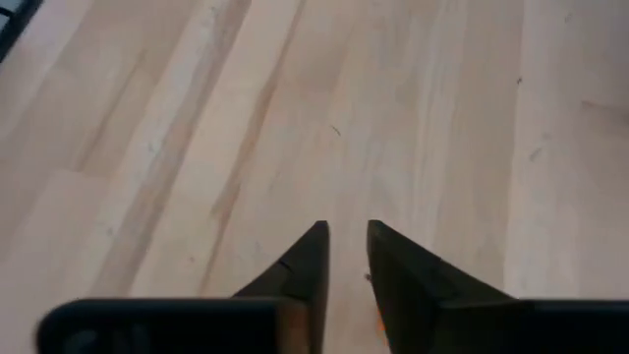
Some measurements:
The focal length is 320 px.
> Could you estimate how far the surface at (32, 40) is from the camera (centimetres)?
26.9 centimetres
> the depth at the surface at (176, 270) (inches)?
8.2 inches
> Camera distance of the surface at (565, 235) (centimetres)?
21.3 centimetres
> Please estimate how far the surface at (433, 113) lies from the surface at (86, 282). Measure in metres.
0.272 metres
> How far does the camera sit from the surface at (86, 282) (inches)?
8.1 inches
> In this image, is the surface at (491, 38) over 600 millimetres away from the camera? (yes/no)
No
